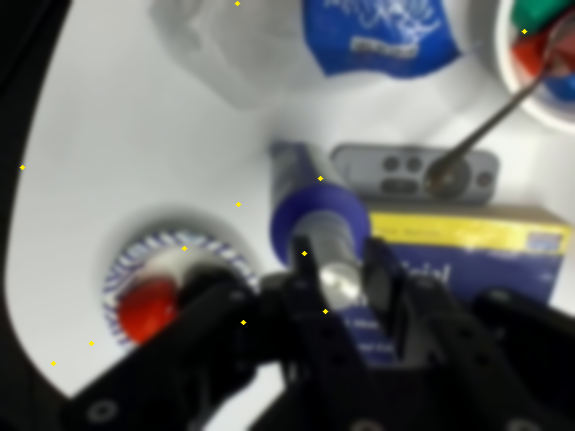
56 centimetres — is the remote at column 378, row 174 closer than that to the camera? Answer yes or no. Yes
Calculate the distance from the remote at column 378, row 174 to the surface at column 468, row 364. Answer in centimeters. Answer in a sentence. Measured point to point, the remote at column 378, row 174 and the surface at column 468, row 364 are 30.3 centimetres apart.
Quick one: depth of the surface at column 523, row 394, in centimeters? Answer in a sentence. The camera sees the surface at column 523, row 394 at a depth of 8.0 centimetres.
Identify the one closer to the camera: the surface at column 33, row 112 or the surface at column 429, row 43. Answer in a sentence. Of the surface at column 33, row 112 and the surface at column 429, row 43, the lower depth value goes to the surface at column 429, row 43.
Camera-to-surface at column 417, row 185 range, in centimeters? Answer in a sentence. The distance between the lens and the surface at column 417, row 185 is 38.6 centimetres.
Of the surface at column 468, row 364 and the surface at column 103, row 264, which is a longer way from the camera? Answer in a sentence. Out of the surface at column 468, row 364 and the surface at column 103, row 264, the one further from the camera is the surface at column 103, row 264.
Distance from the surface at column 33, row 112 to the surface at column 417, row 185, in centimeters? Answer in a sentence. The distance from the surface at column 417, row 185 to the surface at column 33, row 112 is 112.7 centimetres.
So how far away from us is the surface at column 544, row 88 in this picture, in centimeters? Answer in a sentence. The surface at column 544, row 88 sits 35.1 centimetres from the camera.
